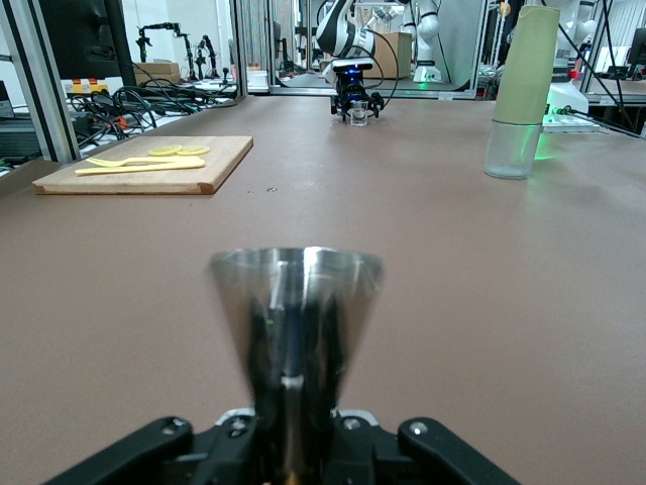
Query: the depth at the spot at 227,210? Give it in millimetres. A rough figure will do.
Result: 472
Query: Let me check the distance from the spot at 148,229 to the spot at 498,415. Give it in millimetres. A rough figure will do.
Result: 371
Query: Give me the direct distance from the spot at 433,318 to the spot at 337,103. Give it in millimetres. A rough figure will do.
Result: 940
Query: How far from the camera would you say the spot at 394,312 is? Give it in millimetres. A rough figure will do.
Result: 293
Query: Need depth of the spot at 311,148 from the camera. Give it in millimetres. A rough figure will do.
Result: 794
